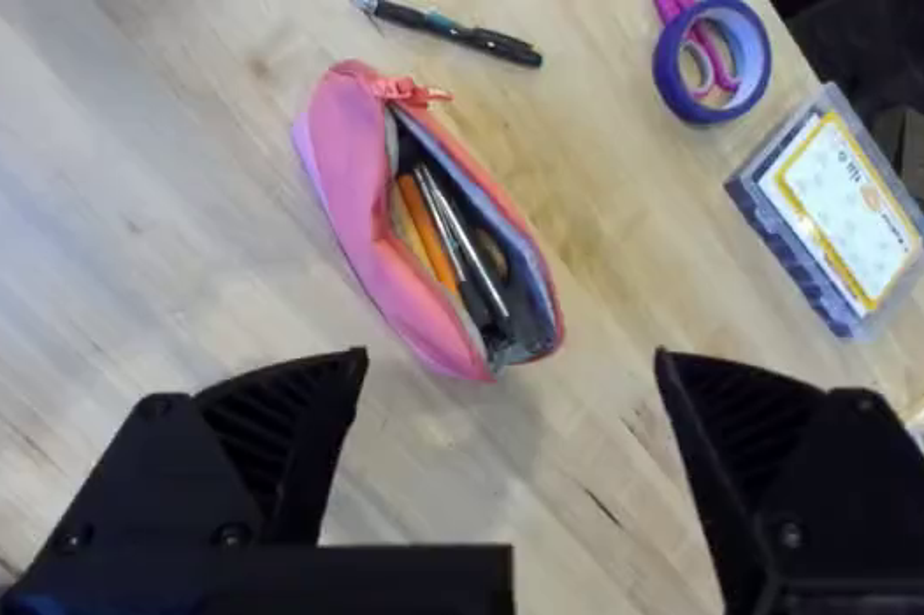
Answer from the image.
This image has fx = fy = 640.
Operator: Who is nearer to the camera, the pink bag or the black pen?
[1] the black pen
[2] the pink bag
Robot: 2
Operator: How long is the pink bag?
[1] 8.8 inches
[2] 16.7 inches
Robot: 1
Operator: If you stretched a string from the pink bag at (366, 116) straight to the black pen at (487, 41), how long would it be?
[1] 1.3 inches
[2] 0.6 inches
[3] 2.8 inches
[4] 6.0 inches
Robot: 4
